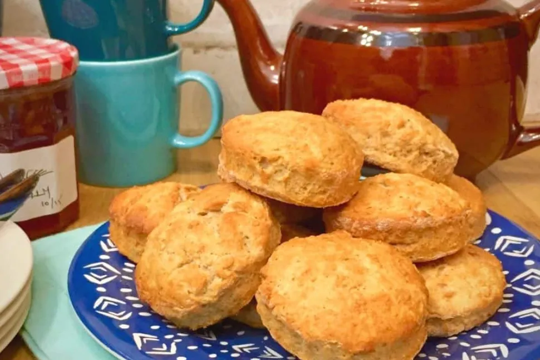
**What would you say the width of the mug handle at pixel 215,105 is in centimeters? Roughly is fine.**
4 centimetres

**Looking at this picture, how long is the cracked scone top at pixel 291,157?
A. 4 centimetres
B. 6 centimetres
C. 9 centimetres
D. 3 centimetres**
B

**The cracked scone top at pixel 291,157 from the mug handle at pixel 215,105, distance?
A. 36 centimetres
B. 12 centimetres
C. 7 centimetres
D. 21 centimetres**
D

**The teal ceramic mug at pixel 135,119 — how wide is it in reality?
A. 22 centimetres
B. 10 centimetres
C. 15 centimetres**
B

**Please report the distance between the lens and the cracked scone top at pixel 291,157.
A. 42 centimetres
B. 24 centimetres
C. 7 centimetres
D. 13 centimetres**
A

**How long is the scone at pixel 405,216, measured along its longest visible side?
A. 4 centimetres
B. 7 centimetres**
B

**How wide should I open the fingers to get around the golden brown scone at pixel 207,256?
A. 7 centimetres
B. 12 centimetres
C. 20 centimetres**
A

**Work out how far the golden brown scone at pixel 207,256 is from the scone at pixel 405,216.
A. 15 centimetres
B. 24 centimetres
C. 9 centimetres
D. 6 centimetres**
C

